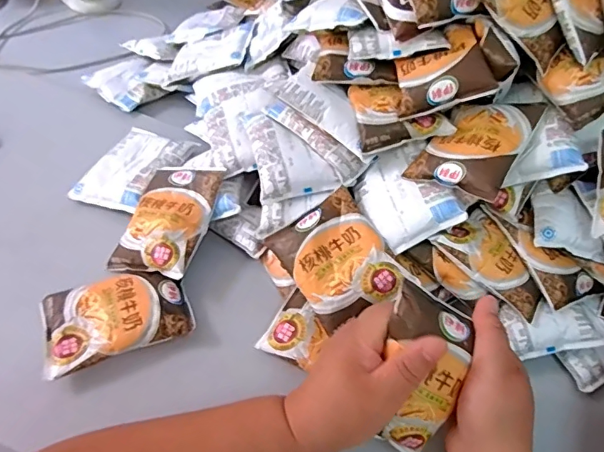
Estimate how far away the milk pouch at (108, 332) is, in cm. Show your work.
Opposite edges: (45, 340), (184, 292)
Actual size ~ 13.7 cm
Apparent size = sqrt((184 - 45)**2 + (340 - 292)**2) = 147 px
Focal length ~ 480 px
Depth = focal length * actual size / apparent size = 480 * 13.7 / 147 = 44.7 cm
